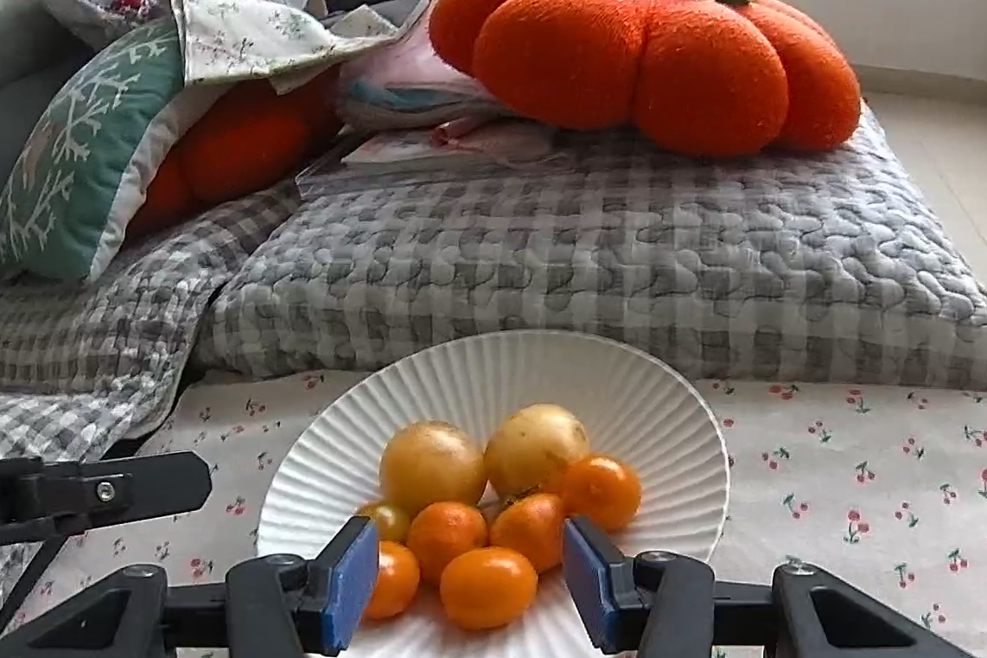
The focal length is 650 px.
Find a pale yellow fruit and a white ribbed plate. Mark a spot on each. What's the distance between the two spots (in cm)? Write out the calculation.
Pale yellow fruit: at (529, 450), depth ≈ 28.3 cm
White ribbed plate: at (639, 412), depth ≈ 30.3 cm
Offset across the image ≈ 5.8 cm
Depth offset = 30.3 − 28.3 = 2.0 cm
Total distance = √(offset across the image² + depth offset²) = √(5.8² + 2.0²) = 6.1 cm
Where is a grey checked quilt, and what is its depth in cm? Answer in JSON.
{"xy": [760, 267], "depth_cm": 33.4}
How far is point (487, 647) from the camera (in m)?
0.230
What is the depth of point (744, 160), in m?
0.418
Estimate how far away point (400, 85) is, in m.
0.579
